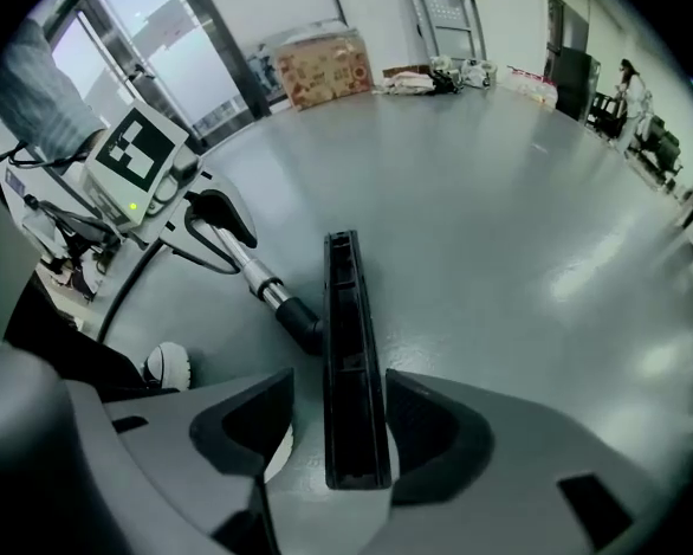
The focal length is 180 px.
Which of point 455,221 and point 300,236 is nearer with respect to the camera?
point 455,221

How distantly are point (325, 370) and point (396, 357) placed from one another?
4.38 inches

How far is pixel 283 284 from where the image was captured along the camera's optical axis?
264 mm

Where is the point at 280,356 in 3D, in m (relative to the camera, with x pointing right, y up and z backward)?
(-0.090, -0.109, -0.224)

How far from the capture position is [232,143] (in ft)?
3.55

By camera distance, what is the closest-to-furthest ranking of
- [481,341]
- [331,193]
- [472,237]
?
[481,341] → [472,237] → [331,193]

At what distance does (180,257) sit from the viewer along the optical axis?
44.0 cm

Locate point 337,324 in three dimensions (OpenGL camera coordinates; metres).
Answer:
(-0.007, -0.037, -0.135)

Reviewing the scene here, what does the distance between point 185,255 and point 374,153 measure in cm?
48.8

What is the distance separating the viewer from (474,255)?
0.755ft

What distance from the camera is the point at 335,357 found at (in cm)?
11.9

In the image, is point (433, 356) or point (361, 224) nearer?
point (433, 356)

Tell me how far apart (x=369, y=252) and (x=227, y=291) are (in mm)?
282

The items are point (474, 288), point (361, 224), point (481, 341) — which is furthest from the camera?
point (361, 224)

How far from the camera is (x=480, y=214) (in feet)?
0.86

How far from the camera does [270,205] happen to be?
0.42 m

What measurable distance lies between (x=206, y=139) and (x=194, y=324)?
199.5 cm

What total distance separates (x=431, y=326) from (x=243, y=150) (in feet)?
4.01

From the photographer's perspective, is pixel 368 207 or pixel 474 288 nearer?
pixel 474 288

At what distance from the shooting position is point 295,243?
0.33 m

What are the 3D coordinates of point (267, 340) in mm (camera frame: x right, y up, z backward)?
(-117, -93, -242)

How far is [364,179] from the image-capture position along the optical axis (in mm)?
374

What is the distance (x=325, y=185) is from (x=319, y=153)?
0.21 metres
